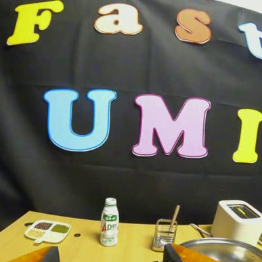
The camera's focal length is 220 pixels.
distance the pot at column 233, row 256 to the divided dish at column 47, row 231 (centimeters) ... 66
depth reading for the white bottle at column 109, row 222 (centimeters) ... 67
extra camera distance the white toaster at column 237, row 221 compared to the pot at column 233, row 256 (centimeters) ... 10
